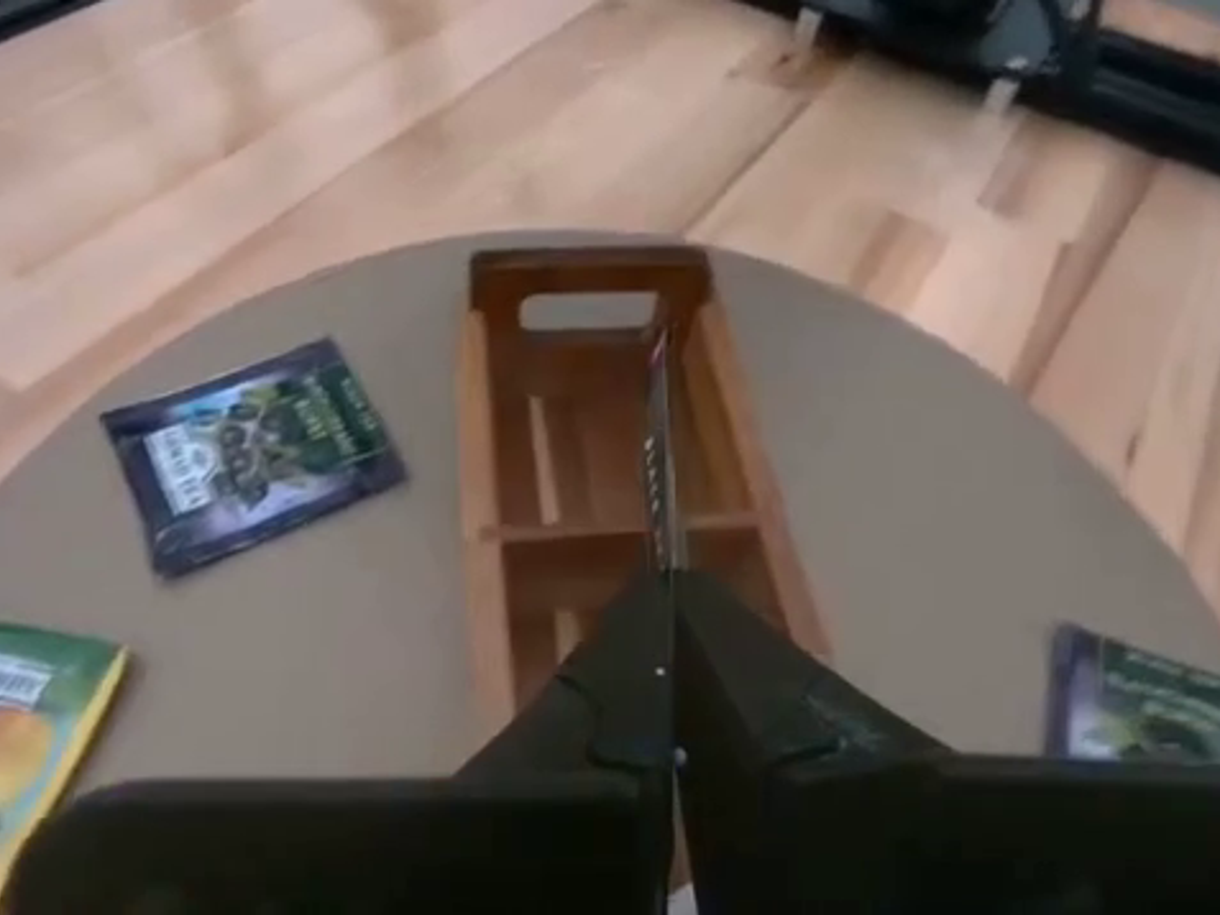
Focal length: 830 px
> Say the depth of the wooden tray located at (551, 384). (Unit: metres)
0.26 metres
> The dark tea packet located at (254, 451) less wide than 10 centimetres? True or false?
True
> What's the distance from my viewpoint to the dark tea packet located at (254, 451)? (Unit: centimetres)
26 centimetres
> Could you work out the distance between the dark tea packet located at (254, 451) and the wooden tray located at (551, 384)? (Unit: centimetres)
9 centimetres
